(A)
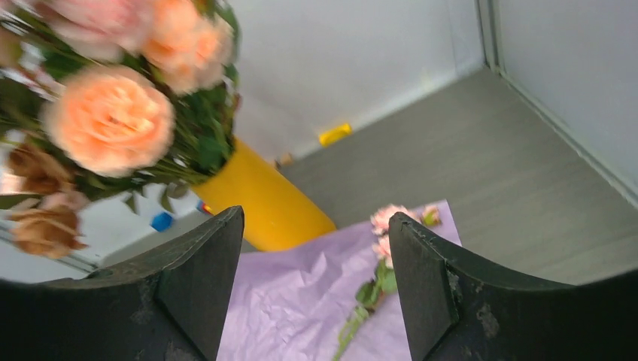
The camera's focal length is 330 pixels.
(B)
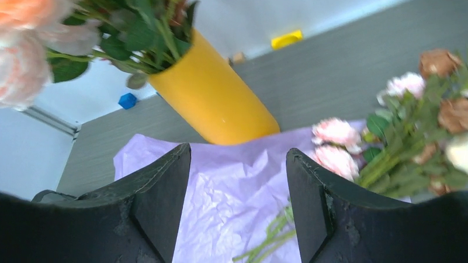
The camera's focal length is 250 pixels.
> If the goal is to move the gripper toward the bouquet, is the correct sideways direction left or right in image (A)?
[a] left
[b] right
a
